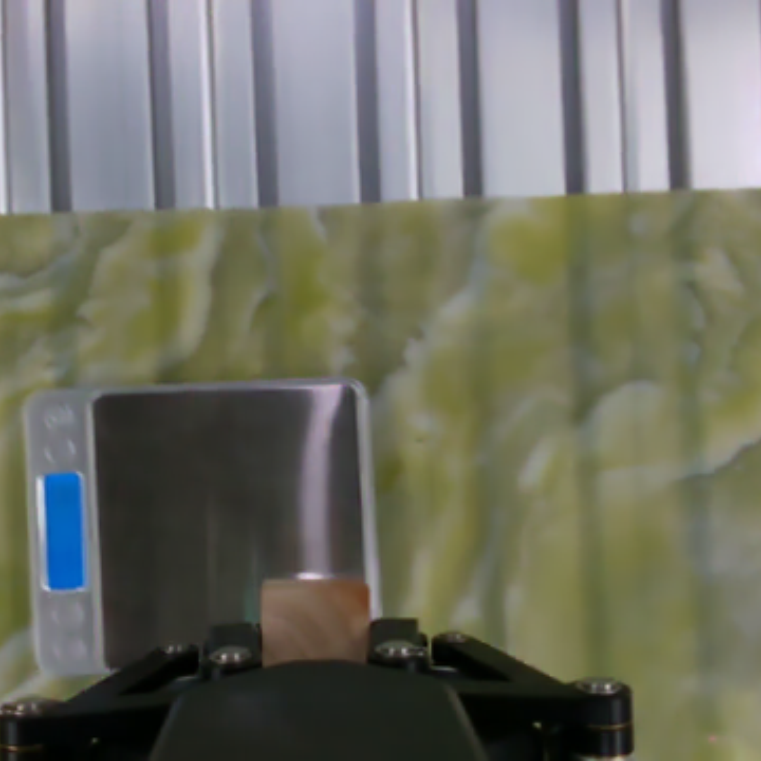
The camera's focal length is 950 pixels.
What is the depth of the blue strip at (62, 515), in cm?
35.2
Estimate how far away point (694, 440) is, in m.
0.370
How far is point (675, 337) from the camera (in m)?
0.371
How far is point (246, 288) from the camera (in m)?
0.369
